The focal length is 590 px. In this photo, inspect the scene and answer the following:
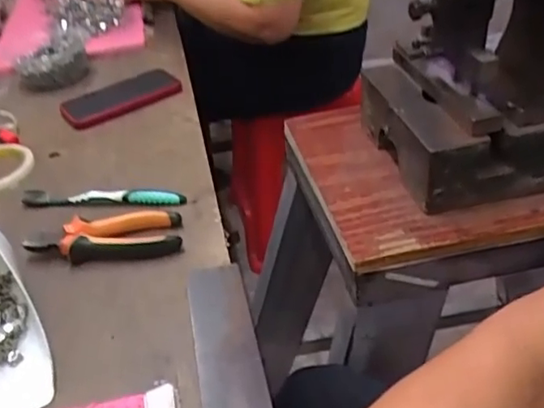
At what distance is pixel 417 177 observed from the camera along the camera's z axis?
0.630 m

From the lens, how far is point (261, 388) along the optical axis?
442 mm

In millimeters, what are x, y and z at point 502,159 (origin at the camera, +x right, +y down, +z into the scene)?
(234, -46, 621)

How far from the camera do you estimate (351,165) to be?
737 mm

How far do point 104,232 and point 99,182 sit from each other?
12.4 cm

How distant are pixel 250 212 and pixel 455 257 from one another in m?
0.968

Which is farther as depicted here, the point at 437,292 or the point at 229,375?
the point at 437,292

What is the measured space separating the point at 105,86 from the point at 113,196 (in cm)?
33.3

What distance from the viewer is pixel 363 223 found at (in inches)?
25.06

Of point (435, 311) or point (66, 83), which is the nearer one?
point (435, 311)

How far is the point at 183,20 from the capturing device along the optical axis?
1.152m

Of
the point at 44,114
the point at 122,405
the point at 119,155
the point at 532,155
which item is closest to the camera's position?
the point at 122,405

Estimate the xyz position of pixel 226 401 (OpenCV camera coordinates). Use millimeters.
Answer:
(-33, 140, 423)

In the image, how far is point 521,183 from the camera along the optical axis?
2.108 feet

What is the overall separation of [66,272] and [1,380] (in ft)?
0.402

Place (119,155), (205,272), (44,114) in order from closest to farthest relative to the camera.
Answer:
(205,272) → (119,155) → (44,114)

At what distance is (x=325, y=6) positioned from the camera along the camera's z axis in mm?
1190

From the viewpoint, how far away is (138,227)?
0.587m

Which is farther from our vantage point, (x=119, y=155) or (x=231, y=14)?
(x=231, y=14)

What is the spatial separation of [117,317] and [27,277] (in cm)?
10.5

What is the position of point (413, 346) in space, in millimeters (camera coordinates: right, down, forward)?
(156, 158, 675)

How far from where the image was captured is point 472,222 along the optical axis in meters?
0.619

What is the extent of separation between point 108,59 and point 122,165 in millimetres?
352
